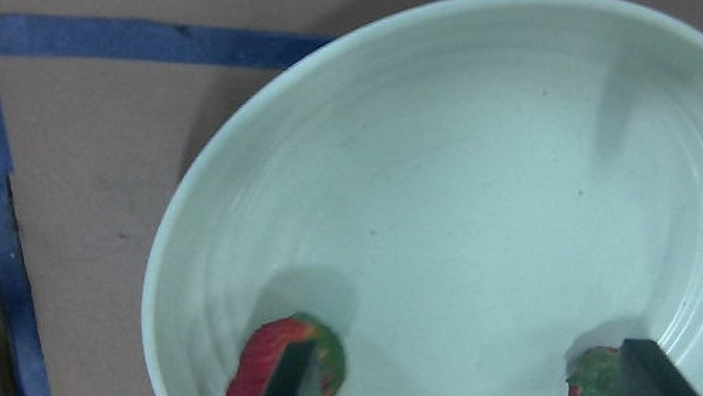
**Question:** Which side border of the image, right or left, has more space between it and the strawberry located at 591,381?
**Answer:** left

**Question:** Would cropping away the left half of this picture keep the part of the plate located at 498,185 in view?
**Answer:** yes

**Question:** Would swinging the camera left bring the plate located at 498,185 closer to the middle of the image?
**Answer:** no

